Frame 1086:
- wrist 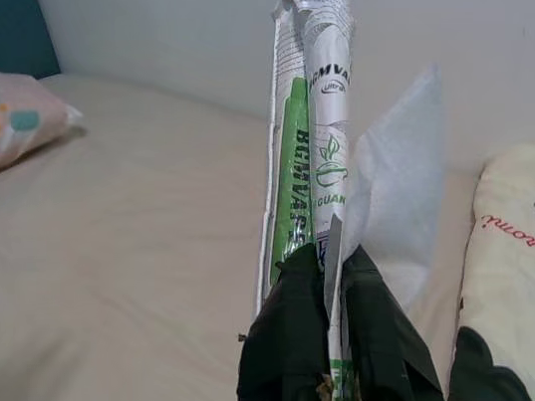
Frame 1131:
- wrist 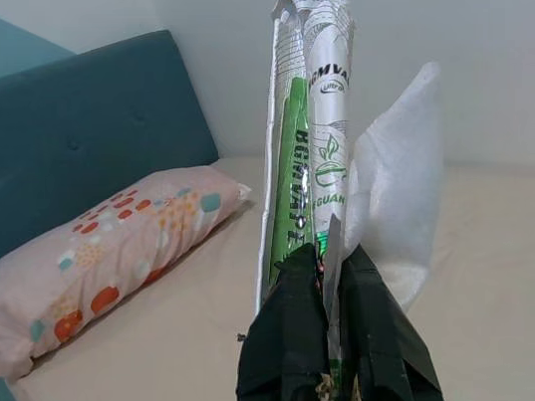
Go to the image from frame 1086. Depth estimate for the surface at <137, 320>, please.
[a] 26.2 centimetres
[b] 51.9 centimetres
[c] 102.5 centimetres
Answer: b
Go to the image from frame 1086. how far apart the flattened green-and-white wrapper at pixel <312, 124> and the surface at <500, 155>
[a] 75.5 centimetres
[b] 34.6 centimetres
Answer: a
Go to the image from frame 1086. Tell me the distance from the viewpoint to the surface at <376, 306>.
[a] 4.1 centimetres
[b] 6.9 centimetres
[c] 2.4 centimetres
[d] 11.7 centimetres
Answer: b
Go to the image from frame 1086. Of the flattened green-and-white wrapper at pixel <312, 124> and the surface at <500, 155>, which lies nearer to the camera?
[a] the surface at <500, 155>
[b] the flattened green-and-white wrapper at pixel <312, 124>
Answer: b
